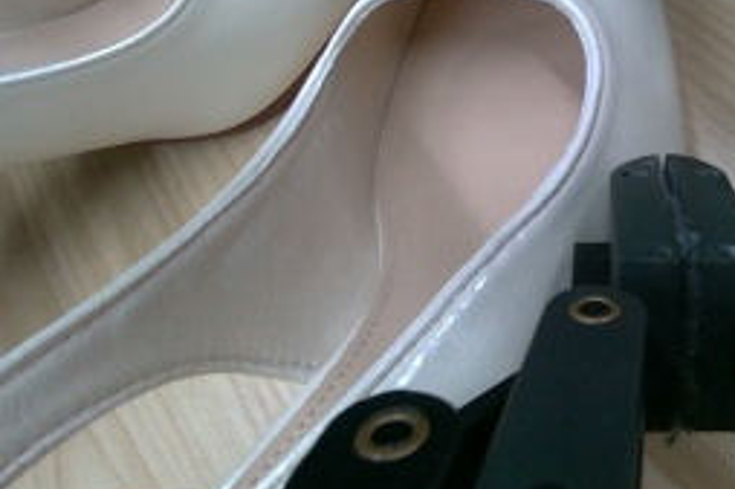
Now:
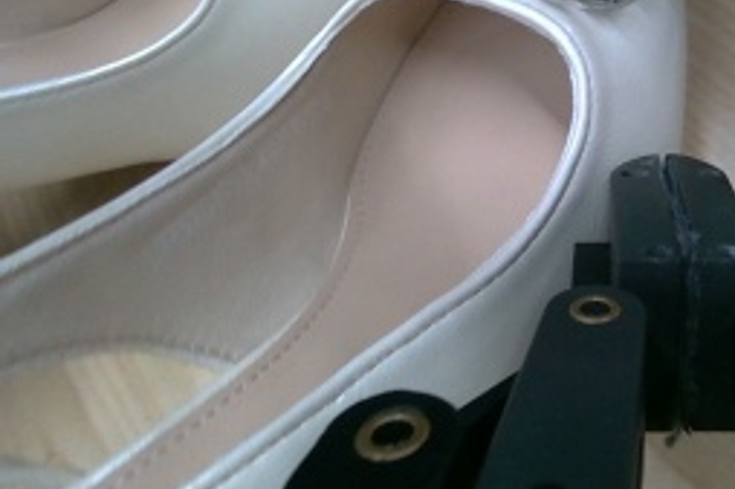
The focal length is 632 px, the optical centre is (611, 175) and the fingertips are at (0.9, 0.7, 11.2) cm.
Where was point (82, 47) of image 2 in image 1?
[77, 36]
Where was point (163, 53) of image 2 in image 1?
[148, 41]
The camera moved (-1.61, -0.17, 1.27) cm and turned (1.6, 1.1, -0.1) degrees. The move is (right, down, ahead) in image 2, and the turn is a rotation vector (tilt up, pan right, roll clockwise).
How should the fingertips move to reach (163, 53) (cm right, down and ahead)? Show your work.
In image 1: (148, 41)
Lens distortion: small
With the camera's turn undone = (148, 41) rotated by (-1.6, -1.1, 0.1) degrees = (132, 57)
Parallax in x = 132 − 163 = -31 px
Pixels from centre = 132 − 611 = -479 px
Depth = (focal length × move right − pixels from centre × move ahead) / parallax = (632 × (-1.61) − (-479) × 1.27) / (-31) = (-1017.52 − (-608.33)) / (-31) = -409.19 / (-31) = 13.2 cm
Right of the camera ≈ -9.5 cm
Down from the camera ≈ -2.6 cm
From the fingertips = (right, down, depth) − fingertips = (-9.5, -2.6, 13.2) − (0.9, 0.7, 11.2) = (-10.4, -3.3, 2.0) cm
Would the fingertips close on that exact spot? no
